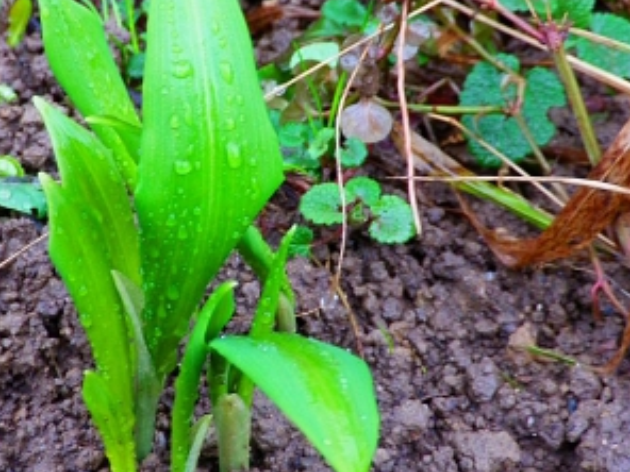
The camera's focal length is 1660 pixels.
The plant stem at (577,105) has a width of 0.2 in.
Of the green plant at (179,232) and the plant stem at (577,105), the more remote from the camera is the plant stem.
